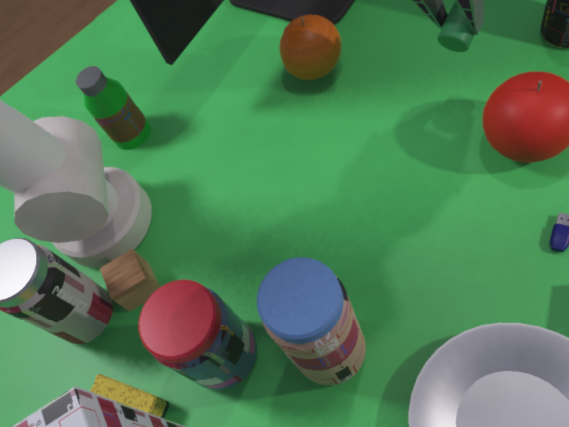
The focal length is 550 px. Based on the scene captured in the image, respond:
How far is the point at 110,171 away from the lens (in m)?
0.584

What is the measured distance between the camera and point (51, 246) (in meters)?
0.599

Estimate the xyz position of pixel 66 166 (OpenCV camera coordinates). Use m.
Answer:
(-0.194, -0.042, 0.480)

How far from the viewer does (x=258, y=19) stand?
69.4cm

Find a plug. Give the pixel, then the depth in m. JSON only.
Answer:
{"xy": [561, 232], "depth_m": 0.468}

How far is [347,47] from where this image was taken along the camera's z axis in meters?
0.636

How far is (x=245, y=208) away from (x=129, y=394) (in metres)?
0.211

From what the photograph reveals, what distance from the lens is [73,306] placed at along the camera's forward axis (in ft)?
1.564

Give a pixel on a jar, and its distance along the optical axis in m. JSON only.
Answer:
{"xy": [311, 320], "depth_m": 0.346}

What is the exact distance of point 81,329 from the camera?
50.1 cm

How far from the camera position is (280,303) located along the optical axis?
35.6 cm

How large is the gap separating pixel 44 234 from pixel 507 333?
1.362 feet

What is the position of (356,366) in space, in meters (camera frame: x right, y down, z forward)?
(0.058, 0.124, 0.441)

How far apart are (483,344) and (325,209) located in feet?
0.628

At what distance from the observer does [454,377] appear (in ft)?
1.413
